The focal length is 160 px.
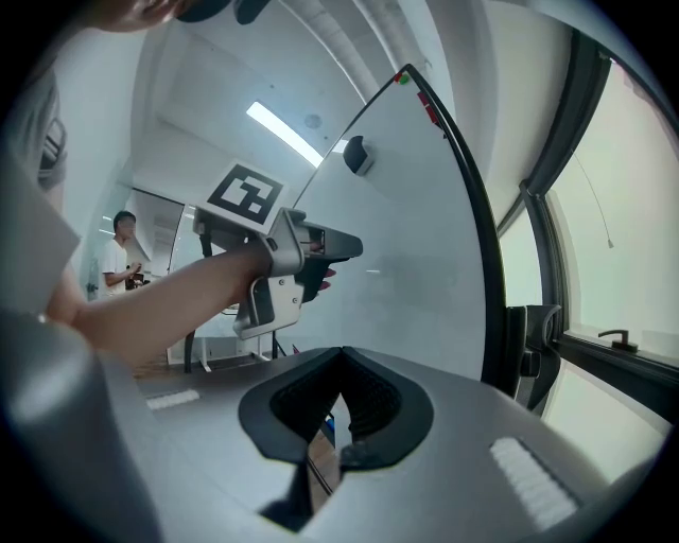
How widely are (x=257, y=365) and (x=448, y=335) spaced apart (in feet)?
0.644

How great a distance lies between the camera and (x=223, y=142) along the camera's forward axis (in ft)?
5.892

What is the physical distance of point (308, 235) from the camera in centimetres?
17.3

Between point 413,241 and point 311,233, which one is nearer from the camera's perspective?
point 311,233

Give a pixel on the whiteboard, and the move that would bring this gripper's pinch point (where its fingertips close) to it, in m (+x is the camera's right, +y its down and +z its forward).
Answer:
(424, 234), offset (0.123, -0.102, 0.100)

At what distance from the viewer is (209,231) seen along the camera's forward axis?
13.4 cm

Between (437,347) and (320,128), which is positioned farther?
(320,128)

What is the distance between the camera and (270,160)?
231.1 cm

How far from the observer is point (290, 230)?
0.143 metres

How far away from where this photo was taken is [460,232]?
6.43 inches

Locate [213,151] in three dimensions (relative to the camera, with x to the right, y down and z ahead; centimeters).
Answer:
(-212.4, -197.4, 187.2)

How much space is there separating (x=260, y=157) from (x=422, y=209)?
308.7 centimetres

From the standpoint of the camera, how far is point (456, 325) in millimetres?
156

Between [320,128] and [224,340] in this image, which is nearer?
[320,128]

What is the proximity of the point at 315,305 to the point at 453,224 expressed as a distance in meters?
0.423

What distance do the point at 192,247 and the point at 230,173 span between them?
2.791 meters

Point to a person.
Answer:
[122, 260]

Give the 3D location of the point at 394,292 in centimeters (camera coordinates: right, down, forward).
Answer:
(8.3, 3.6, 24.4)

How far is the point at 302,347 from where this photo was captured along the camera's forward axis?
559 millimetres
